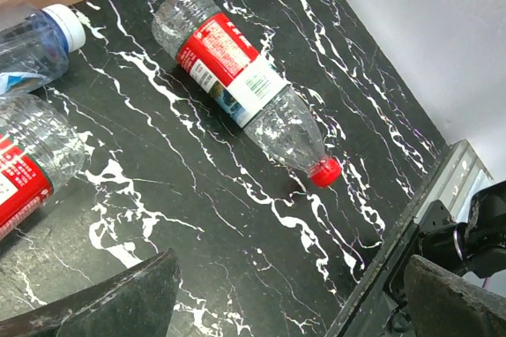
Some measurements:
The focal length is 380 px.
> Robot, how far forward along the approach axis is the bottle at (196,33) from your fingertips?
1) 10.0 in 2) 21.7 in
1
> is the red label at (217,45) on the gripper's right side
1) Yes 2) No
2
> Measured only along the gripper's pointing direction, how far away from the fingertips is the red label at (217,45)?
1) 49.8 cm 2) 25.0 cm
2
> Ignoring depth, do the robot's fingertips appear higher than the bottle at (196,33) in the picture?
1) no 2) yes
1
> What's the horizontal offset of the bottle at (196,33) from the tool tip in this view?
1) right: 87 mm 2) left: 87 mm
2
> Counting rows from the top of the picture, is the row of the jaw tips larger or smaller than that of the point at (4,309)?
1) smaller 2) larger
1
